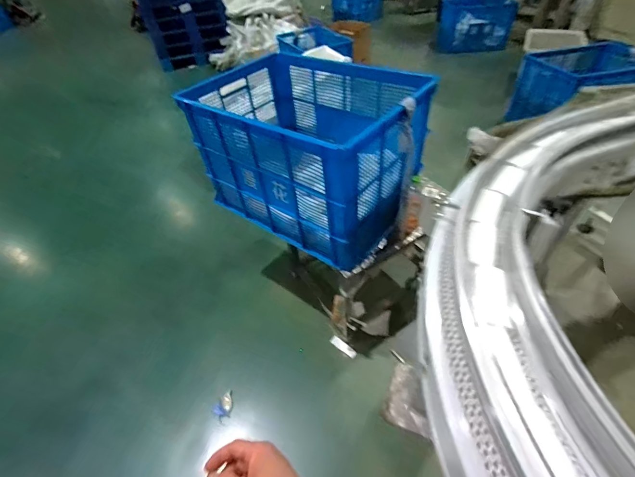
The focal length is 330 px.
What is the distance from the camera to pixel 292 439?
4.606ft

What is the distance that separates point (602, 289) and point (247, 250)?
187.0cm

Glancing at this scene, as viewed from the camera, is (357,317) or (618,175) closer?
(618,175)

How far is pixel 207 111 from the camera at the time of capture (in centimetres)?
115.3

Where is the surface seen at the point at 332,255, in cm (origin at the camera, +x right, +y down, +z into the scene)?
(5.5, 6.1, 120.2)

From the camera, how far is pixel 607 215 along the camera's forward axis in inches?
71.03

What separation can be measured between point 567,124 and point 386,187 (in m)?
0.544

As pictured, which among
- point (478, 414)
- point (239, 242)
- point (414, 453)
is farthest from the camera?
point (239, 242)

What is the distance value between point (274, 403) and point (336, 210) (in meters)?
0.940

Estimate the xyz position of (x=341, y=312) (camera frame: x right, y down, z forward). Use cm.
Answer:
(10.2, 31.1, 137.3)

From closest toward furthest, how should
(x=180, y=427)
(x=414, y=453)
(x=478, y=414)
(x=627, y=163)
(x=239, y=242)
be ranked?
(x=478, y=414) → (x=627, y=163) → (x=414, y=453) → (x=180, y=427) → (x=239, y=242)

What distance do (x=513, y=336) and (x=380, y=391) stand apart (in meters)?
0.921

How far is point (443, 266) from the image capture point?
2.359 ft

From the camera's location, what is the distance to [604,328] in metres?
1.512

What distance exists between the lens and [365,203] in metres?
1.096

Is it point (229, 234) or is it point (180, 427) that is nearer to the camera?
point (180, 427)

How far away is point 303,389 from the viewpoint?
147.6 centimetres

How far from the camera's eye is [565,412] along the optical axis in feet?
1.592

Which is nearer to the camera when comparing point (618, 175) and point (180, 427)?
point (618, 175)

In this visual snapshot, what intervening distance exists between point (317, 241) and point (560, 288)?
4.688ft

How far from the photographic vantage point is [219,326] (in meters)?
1.579

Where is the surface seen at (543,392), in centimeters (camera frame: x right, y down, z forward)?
(35.9, 24.5, 52.3)

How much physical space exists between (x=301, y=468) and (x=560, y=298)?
1516 mm
